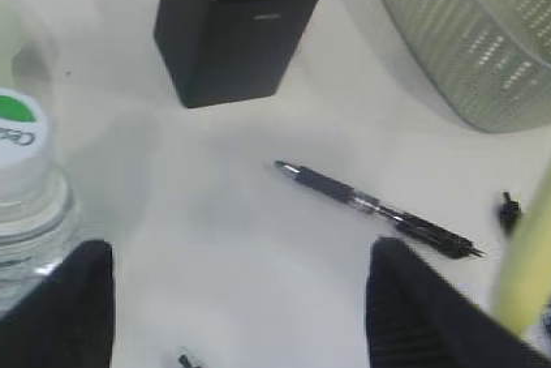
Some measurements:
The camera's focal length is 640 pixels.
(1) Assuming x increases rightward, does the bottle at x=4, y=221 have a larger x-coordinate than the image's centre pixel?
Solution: No
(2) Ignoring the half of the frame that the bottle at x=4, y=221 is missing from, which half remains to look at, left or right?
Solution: Left
